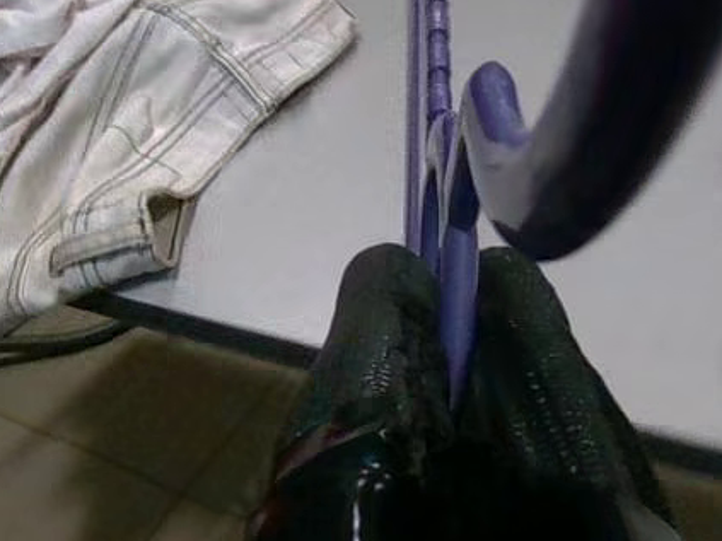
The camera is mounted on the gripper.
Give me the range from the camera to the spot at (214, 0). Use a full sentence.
The distance between the lens and the spot at (214, 0) is 44.3cm.
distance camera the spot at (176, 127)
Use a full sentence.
The depth of the spot at (176, 127) is 40.2cm.
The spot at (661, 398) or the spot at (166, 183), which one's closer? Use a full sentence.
Between the spot at (166, 183) and the spot at (661, 398), the one more in the foreground is the spot at (661, 398).
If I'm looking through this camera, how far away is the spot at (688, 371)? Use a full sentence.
From where the picture was taken, the spot at (688, 371) is about 24.2cm away.
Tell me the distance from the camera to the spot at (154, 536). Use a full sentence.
The distance from the camera to the spot at (154, 536) is 102.9cm.
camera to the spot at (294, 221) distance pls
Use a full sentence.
From where the picture was taken, the spot at (294, 221) is about 36.0cm away.
